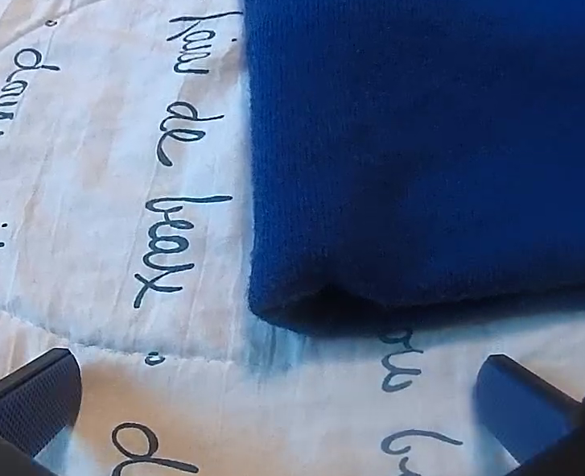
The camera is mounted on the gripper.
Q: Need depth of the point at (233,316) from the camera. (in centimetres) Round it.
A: 16
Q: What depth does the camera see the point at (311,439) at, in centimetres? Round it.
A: 14
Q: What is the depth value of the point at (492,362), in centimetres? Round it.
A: 13
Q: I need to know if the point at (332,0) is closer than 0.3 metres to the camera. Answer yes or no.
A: Yes.
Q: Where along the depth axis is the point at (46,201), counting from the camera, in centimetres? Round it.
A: 17
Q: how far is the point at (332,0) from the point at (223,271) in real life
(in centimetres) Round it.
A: 9
